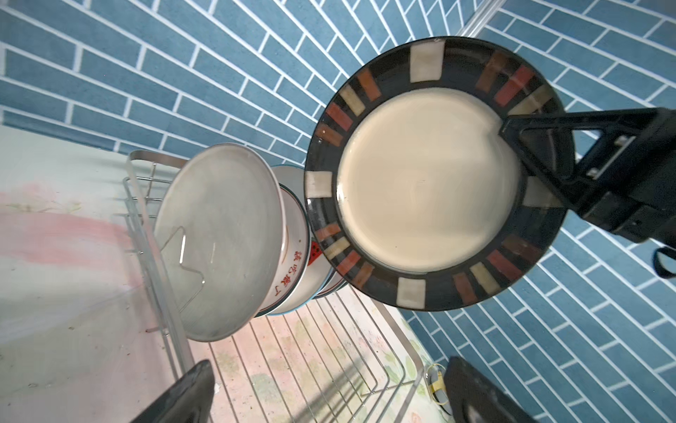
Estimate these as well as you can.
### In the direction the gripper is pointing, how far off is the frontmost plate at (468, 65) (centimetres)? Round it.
15cm

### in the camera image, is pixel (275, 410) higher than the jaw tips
no

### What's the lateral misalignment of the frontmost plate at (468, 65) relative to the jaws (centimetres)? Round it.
right 11cm

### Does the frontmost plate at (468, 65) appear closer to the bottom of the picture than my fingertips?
no

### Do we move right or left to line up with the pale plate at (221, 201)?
left

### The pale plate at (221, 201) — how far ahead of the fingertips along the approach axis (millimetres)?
207mm

